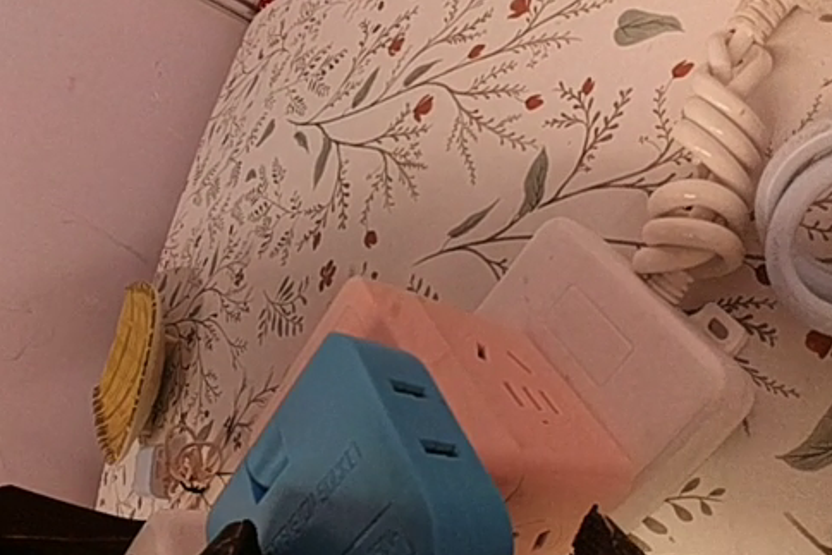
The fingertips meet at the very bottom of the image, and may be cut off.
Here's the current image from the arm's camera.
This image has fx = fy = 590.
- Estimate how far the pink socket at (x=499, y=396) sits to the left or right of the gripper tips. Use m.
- Right by 0.016 metres
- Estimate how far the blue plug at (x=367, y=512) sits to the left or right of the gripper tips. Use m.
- Left by 0.008 metres
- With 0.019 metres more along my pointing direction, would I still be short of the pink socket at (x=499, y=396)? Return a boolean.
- True
